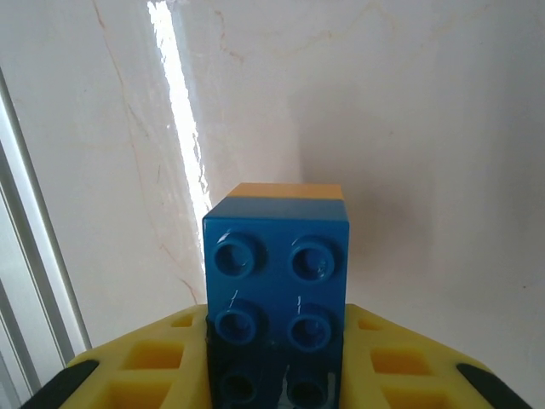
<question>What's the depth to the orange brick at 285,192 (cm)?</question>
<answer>Estimated at 9.2 cm.</answer>
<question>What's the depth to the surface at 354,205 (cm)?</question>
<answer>Estimated at 14.3 cm.</answer>
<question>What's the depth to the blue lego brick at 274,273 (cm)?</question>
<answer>Estimated at 7.2 cm.</answer>
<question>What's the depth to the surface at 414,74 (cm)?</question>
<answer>Estimated at 12.7 cm.</answer>
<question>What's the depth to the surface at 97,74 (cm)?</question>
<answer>Estimated at 14.5 cm.</answer>
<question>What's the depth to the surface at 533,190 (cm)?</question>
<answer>Estimated at 13.1 cm.</answer>
